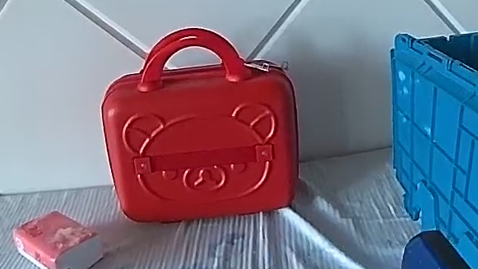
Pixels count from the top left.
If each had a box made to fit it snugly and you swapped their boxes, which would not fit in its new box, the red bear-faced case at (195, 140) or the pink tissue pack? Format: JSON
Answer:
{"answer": "the red bear-faced case"}
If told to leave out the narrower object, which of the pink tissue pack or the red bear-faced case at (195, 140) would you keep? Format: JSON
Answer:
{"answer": "the red bear-faced case"}
